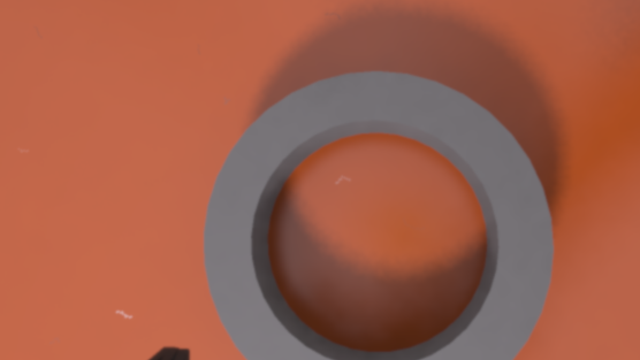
Of the spot at pixel (x=111, y=9) and the spot at pixel (x=618, y=216), nearest the camera position is the spot at pixel (x=618, y=216).
The distance between the lens and the spot at pixel (x=184, y=247) is 8.6 inches.
In this image, the depth of the spot at pixel (x=113, y=30) is roughly 9.0 inches.
The picture puts the spot at pixel (x=128, y=152) at a depth of 8.8 inches.
Between the spot at pixel (x=111, y=9) and the spot at pixel (x=616, y=6), the distance is 7.2 inches.
